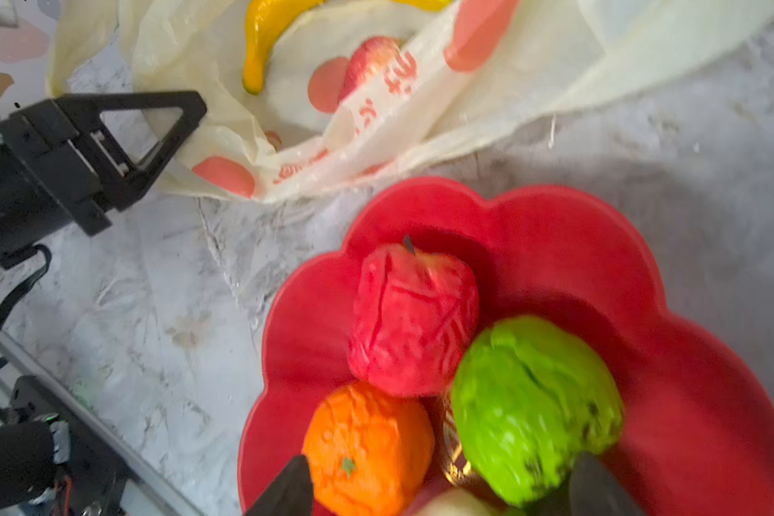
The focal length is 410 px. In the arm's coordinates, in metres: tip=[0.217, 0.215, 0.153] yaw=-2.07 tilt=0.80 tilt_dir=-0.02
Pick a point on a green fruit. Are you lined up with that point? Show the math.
Green fruit: at (537, 405)
Spot straight below the gripper: (519, 426)
Error right in the image: about 0.006 m
Error up in the image: about 0.008 m
Image right, in the arm's axes = (cos(yaw), sin(yaw)) = (cos(-2.07), sin(-2.07)) = (-0.479, -0.878)
Image up, in the arm's axes = (-sin(yaw), cos(yaw)) = (0.878, -0.479)
Move = error right * image right + error up * image up = 0.006 * (-0.479, -0.878) + 0.008 * (0.878, -0.479) = (0.004, -0.009) m
New position = tip + move = (0.217, 0.215) + (0.004, -0.009) = (0.221, 0.206) m
Distance to move = sqrt(0.004^2 + (-0.009)^2) = 0.010 m
Lined up (within 0.02 m)? 0.010 < 0.02, so yes
